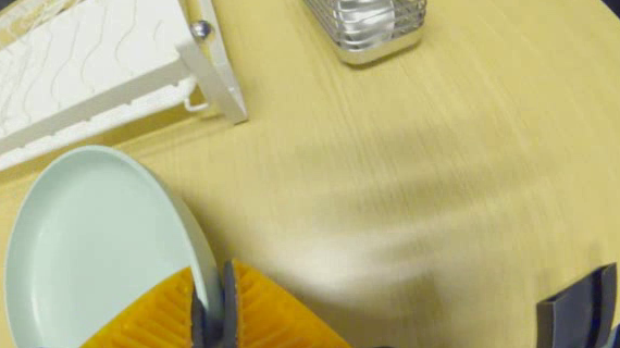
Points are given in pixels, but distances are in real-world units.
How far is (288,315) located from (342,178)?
10.4 centimetres

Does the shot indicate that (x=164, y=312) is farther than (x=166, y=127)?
No

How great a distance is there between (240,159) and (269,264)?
7.5 cm

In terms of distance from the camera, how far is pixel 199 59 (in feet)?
0.513

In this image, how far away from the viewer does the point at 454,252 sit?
0.555 ft

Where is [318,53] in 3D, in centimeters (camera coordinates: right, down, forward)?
(0.9, -9.6, 23.6)

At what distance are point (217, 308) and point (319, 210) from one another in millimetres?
89

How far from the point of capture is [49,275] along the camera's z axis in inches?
7.31

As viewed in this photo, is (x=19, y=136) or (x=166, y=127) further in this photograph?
(x=166, y=127)

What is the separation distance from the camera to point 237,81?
23.6 centimetres

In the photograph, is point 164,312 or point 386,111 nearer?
point 164,312

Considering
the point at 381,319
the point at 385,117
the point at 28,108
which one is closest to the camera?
the point at 381,319

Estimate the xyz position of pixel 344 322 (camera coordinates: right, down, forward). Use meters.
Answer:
(0.022, 0.087, 0.164)

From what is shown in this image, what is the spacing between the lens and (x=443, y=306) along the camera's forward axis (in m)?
0.159

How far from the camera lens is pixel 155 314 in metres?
0.100

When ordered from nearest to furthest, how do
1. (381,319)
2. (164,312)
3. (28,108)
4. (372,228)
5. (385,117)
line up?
(164,312) < (381,319) < (372,228) < (385,117) < (28,108)

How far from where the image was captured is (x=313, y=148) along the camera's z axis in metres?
0.207

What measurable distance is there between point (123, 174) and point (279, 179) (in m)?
0.089

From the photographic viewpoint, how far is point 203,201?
0.203 metres

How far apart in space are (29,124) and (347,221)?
0.648ft

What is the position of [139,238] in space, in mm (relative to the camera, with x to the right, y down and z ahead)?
(-88, 43, 170)

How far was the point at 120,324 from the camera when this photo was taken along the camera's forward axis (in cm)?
9.0

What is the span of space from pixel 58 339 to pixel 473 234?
0.859ft
